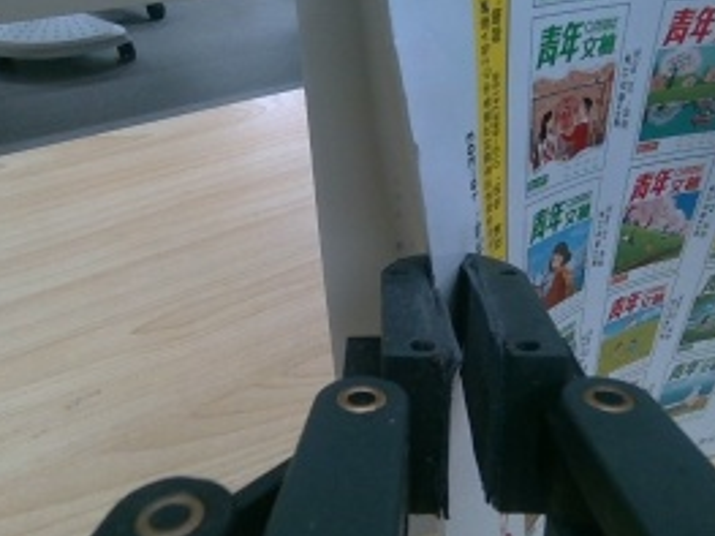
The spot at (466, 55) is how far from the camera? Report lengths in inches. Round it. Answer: 4 inches
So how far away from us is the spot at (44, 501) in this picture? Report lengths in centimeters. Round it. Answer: 21 centimeters
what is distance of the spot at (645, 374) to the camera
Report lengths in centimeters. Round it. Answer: 19 centimeters
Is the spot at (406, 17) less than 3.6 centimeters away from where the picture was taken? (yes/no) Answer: no
